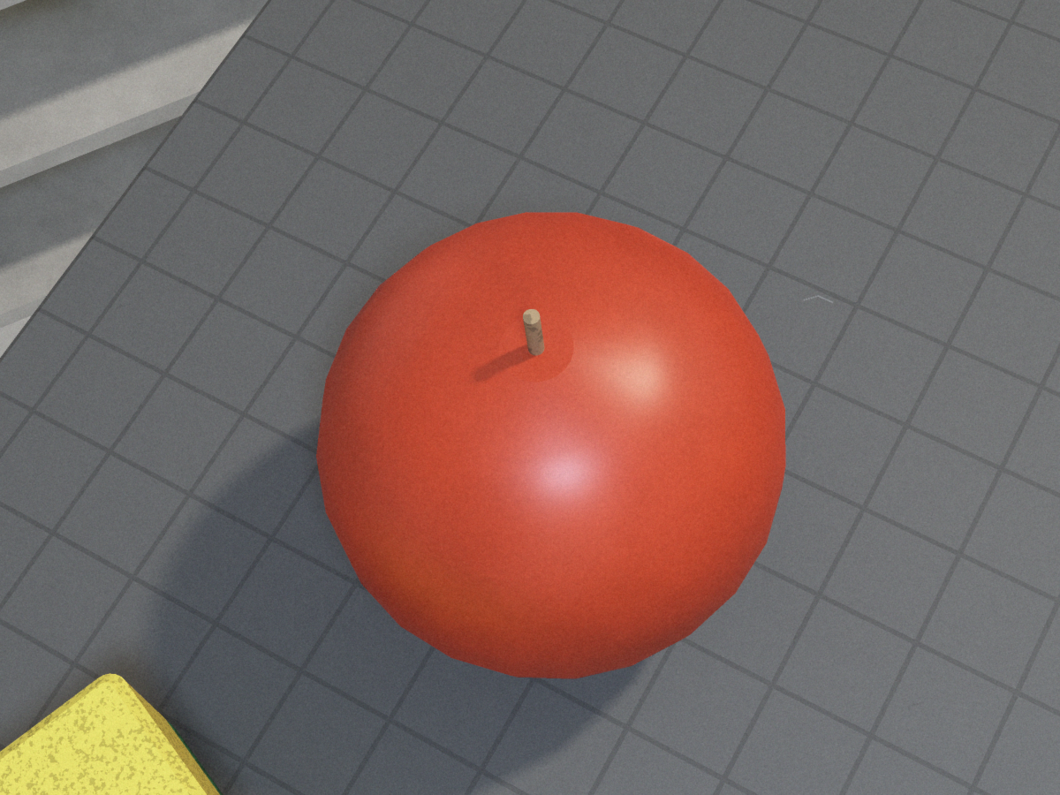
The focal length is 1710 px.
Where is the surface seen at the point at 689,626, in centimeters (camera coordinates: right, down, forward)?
(2.6, 3.7, 27.5)

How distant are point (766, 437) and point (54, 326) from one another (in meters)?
0.157

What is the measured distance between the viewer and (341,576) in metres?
0.322

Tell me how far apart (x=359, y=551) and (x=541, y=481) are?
3.7 centimetres

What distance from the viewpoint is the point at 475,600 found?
0.857ft

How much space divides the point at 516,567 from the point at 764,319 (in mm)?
104

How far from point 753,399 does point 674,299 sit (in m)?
0.020

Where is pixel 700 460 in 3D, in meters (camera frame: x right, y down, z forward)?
(0.026, 0.010, 0.259)

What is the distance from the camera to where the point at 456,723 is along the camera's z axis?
30.8 cm

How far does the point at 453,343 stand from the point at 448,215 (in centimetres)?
9.8

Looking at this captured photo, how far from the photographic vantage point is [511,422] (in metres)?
0.254

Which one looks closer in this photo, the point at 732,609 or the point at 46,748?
the point at 46,748

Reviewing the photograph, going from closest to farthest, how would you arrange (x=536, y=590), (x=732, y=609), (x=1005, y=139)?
(x=536, y=590) < (x=732, y=609) < (x=1005, y=139)

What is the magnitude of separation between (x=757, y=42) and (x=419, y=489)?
15.5 centimetres

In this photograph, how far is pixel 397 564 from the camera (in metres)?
0.265

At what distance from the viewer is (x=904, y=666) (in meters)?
0.306

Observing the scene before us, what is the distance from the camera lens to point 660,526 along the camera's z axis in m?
0.257

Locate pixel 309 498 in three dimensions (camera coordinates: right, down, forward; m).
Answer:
(-0.042, 0.019, 0.329)

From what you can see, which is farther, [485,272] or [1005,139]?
[1005,139]

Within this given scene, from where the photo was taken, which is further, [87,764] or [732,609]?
[732,609]

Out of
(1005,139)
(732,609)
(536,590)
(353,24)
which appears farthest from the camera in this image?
(353,24)

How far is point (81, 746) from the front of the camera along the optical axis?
0.903 feet

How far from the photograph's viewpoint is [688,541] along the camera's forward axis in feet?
0.854
